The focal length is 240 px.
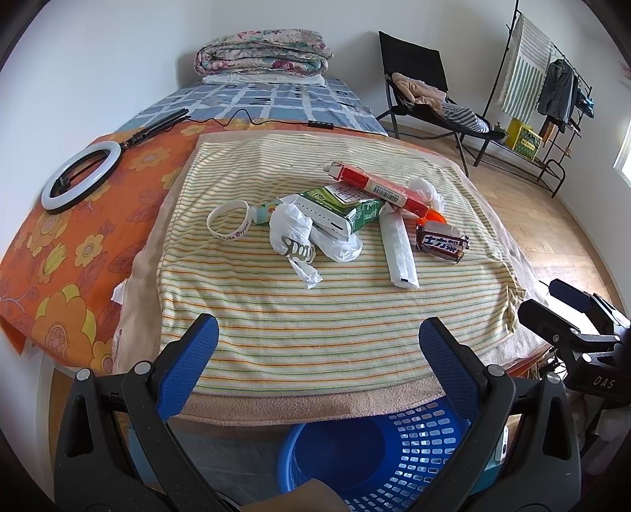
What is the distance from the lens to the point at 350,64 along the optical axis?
1.39 meters

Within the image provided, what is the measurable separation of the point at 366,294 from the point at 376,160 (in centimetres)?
31.6

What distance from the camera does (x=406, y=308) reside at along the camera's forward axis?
0.831 feet

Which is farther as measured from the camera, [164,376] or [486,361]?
[486,361]

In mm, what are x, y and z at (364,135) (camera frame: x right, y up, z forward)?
(133, 311, 606)

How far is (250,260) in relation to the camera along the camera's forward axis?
26.3 centimetres

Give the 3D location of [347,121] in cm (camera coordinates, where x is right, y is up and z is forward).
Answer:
(10.3, 41.9, 71.7)

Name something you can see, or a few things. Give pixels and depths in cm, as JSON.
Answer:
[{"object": "brown candy bar wrapper", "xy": [442, 242], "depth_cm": 30.6}, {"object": "white plastic bag", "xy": [300, 240], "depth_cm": 22.4}, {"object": "red box", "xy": [375, 187], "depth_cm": 30.4}, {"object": "white wristband", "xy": [230, 219], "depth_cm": 29.2}, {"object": "green carton", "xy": [347, 209], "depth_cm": 27.0}, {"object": "striped towel", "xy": [316, 315], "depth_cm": 23.5}]

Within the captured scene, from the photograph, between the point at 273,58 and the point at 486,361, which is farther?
the point at 273,58

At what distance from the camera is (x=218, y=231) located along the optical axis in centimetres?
27.8

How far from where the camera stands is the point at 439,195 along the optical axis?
390 millimetres

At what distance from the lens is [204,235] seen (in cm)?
27.5

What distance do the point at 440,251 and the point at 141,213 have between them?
444 mm

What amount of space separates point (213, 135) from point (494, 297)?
608 millimetres

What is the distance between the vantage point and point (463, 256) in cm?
32.3

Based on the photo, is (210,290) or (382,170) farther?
(382,170)

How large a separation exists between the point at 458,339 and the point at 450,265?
112 millimetres

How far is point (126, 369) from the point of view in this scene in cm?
15.8
